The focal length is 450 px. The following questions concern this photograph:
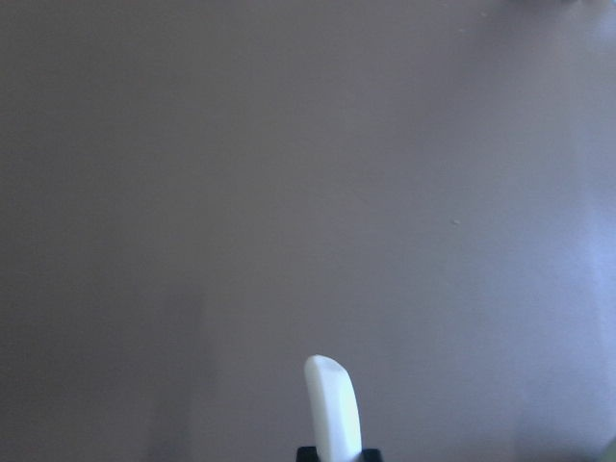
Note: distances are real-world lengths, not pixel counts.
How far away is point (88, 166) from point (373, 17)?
25.4 centimetres

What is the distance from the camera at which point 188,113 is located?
260 millimetres

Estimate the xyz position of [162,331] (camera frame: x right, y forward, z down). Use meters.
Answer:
(-0.070, 0.215, 0.047)

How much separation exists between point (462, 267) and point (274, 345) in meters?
0.15

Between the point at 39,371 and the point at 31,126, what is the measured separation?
118mm

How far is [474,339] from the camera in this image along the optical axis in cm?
29.5

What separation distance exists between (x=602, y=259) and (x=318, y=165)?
273mm

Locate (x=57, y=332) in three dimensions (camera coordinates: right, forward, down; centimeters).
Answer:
(-11.0, 19.6, 4.4)

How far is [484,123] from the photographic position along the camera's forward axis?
376 millimetres

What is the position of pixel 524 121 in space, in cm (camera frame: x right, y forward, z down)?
(19.4, 40.2, -10.0)

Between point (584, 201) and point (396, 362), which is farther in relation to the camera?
point (584, 201)

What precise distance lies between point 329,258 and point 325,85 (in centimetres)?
12.7

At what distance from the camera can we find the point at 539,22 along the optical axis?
47.4 centimetres

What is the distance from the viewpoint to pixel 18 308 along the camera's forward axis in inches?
7.59

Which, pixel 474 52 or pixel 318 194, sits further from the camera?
pixel 474 52

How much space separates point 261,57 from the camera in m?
0.30

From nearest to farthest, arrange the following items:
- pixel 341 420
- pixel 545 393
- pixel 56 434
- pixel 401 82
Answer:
pixel 341 420 < pixel 56 434 < pixel 545 393 < pixel 401 82

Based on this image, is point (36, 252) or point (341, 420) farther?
point (36, 252)

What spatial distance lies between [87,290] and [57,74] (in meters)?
0.12

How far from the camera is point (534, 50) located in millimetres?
451

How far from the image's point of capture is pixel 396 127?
1.078 ft

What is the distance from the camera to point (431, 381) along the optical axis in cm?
27.0

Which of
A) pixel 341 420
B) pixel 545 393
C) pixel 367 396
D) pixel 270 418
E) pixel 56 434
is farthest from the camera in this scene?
pixel 545 393
